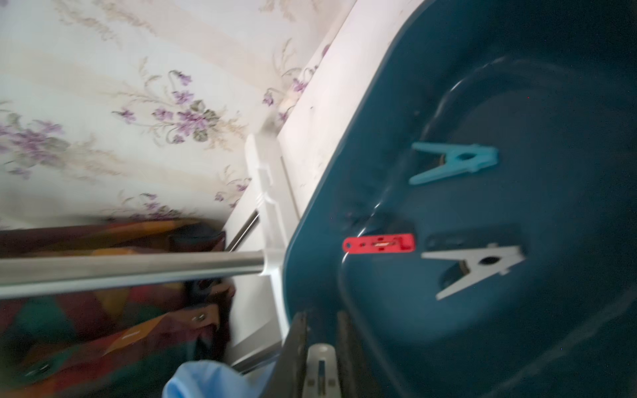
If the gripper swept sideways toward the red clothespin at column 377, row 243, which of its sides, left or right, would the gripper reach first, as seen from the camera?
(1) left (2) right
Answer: 1
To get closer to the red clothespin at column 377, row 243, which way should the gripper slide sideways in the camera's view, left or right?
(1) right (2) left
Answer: 1
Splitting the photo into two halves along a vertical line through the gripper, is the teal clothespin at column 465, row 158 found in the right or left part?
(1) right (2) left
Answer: 1
